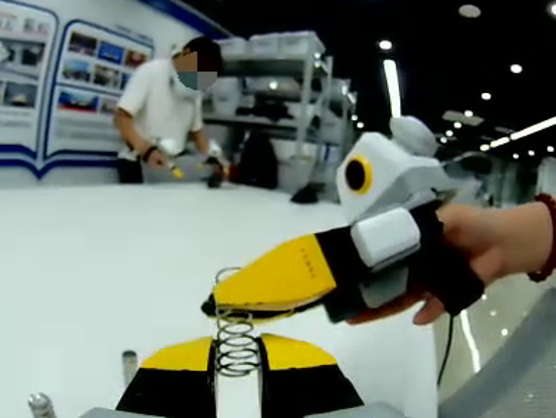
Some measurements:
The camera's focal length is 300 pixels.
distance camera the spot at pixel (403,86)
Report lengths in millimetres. 4680 mm
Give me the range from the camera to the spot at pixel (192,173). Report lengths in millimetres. 1715 mm
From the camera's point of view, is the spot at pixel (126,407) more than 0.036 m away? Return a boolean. true
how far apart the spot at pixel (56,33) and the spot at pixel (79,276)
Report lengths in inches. 86.0 in
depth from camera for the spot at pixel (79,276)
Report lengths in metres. 0.366 m
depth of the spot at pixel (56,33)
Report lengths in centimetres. 148.0 cm
